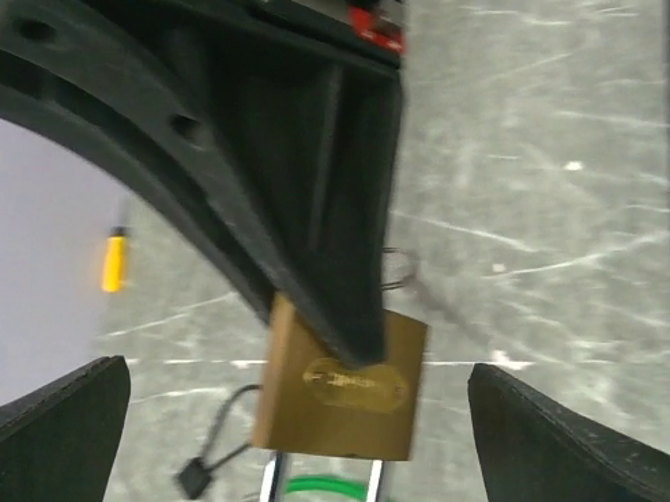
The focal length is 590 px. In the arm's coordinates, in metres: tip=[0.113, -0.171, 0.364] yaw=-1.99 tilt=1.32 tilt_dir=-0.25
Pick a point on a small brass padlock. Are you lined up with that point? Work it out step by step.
Small brass padlock: pixel (338, 411)
Going straight down, the gripper lands at: (341, 391)
Error right in the image ≈ -0.003 m
Error up in the image ≈ -0.006 m
Image right, in the arm's axes = (cos(yaw), sin(yaw)) = (cos(-1.99), sin(-1.99)) = (-0.407, -0.913)
Image up, in the arm's axes = (-sin(yaw), cos(yaw)) = (0.913, -0.407)
Move = error right × image right + error up × image up = -0.003 × (-0.407, -0.913) + (-0.006) × (0.913, -0.407) = (-0.004, 0.005) m
Goal = tip + move = (0.113, -0.171) + (-0.004, 0.005) = (0.109, -0.166) m
Length of the move = √((-0.004)² + 0.005²) = 0.006 m
Lined up (within 0.02 m)? 0.006 < 0.02, so yes
